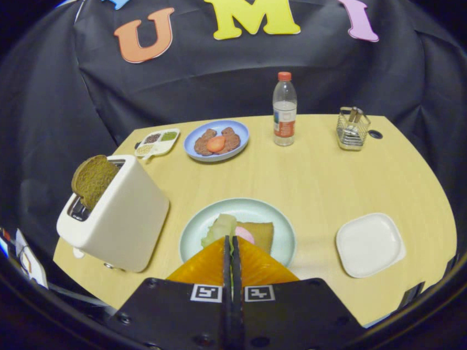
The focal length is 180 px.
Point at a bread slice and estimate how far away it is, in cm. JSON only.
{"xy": [95, 173], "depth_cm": 22.7}
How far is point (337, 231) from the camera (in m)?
0.273
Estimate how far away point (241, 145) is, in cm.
49.5
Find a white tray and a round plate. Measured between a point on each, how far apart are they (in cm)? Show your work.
White tray: pixel (369, 241), depth: about 22.6 cm
Round plate: pixel (217, 125), depth: about 62.6 cm
Offset in the image plane: about 45.3 cm
Depth offset = 62.6 - 22.6 = 40.0 cm
Straight-line distance = sqrt(offset in the image plane^2 + depth offset^2) = sqrt(45.3^2 + 40.0^2) = 60.4 cm
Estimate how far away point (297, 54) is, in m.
0.570
